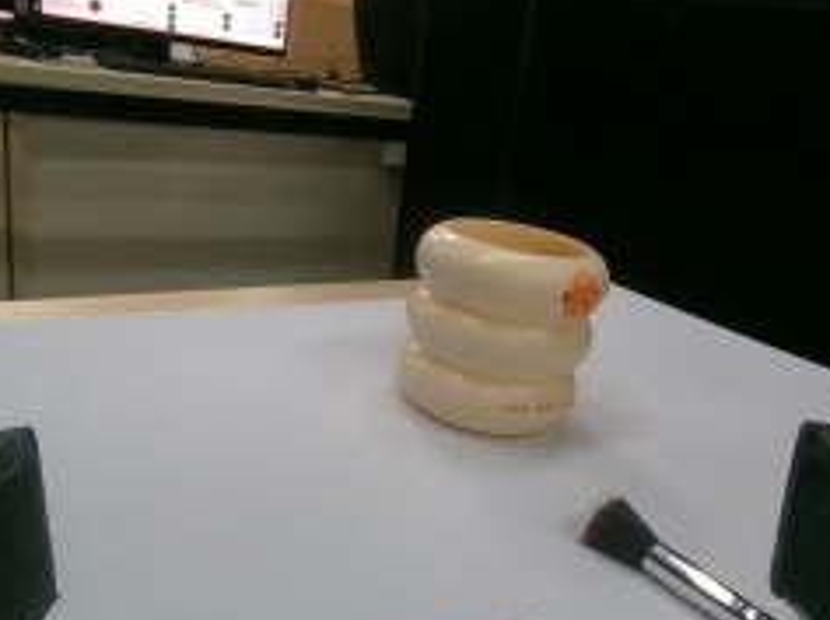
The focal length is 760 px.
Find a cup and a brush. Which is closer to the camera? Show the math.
Cup: at (502, 327), depth ≈ 37.8 cm
Brush: at (719, 597), depth ≈ 28.5 cm
Comparison: 28.5 < 37.8
Answer: brush
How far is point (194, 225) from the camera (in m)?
1.700
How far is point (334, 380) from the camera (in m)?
0.444
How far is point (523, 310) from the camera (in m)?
0.370
